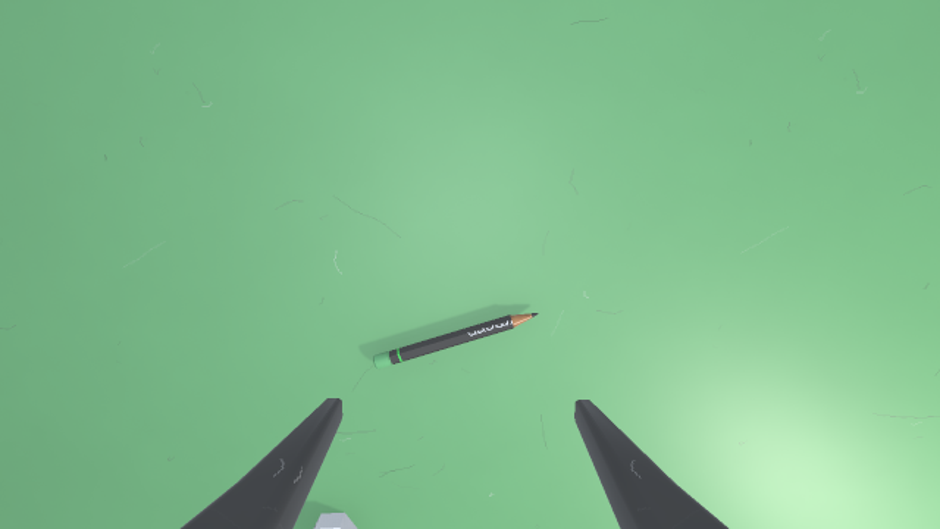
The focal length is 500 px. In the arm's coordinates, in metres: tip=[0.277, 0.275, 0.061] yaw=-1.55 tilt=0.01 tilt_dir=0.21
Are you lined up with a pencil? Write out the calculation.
Pencil: at (450, 340)
Where the gripper would land: (460, 298)
Gap right in the image ~ -0.005 m
Gap up in the image ~ -0.023 m
Image right, in the arm's axes = (cos(yaw), sin(yaw)) = (cos(-1.55), sin(-1.55)) = (0.021, -1.000)
Image up, in the arm's axes = (-sin(yaw), cos(yaw)) = (1.000, 0.021)
Move = gap right * image right + gap up * image up = -0.005 * (0.021, -1.000) + (-0.023) * (1.000, 0.021) = (-0.023, 0.005) m
Target = tip + move = (0.277, 0.275) + (-0.023, 0.005) = (0.254, 0.280) m
Distance to move = sqrt((-0.023)**2 + 0.005**2) = 0.024 m
Lined up (within 0.02 m)? 0.024 >= 0.02, so no
